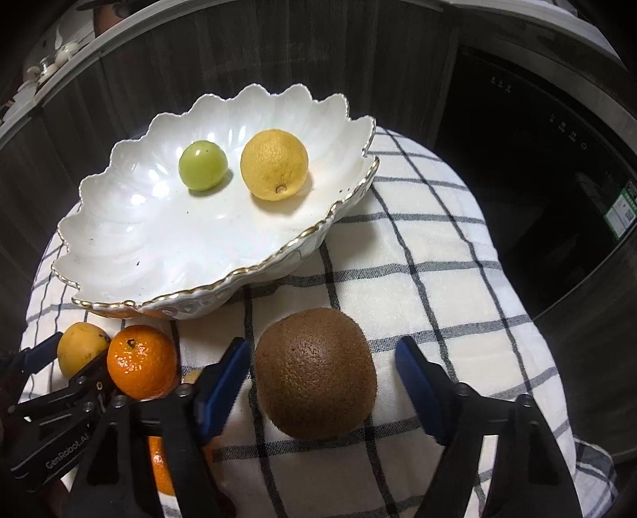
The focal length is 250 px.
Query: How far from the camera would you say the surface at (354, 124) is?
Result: About 0.173 meters
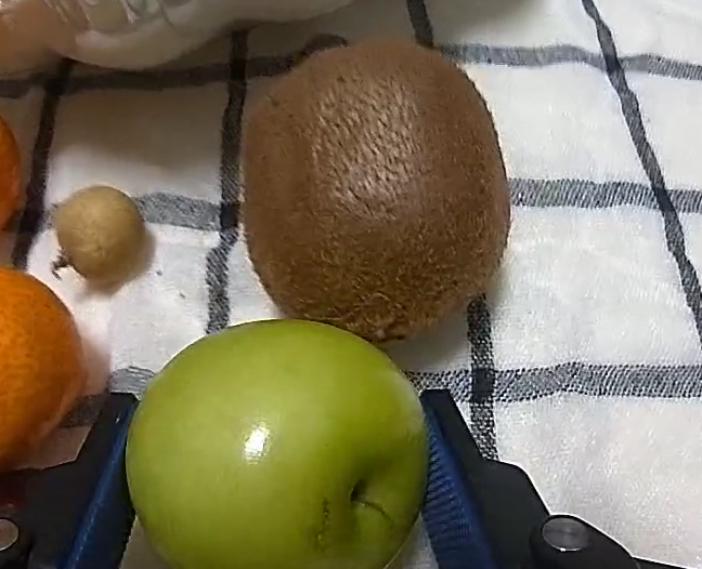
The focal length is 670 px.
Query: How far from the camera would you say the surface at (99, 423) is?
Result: About 0.102 meters
